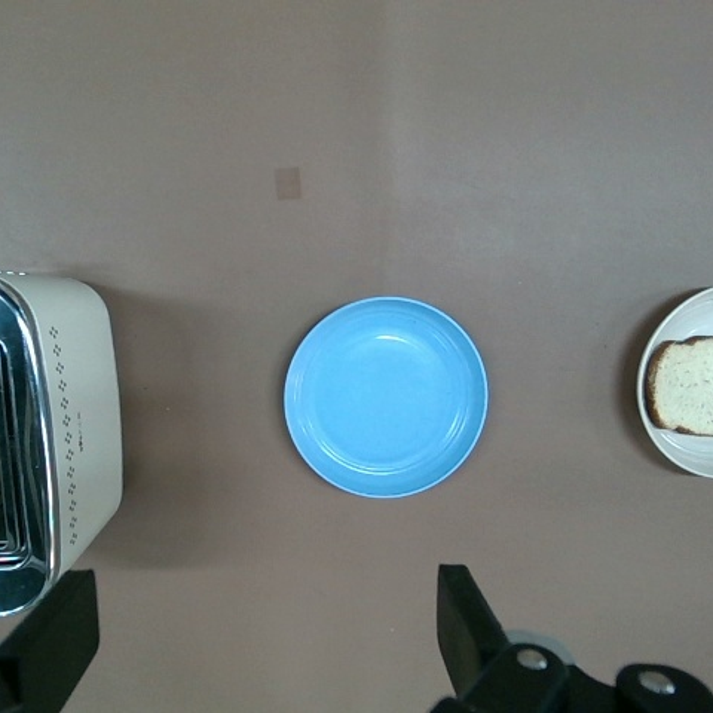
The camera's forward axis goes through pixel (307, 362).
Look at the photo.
Find the displacement vector from the gripper fingertips to the toaster, in centimetres, with components along the camera axes, x right, y up, z backward. Answer: -19.5, 6.9, -22.2
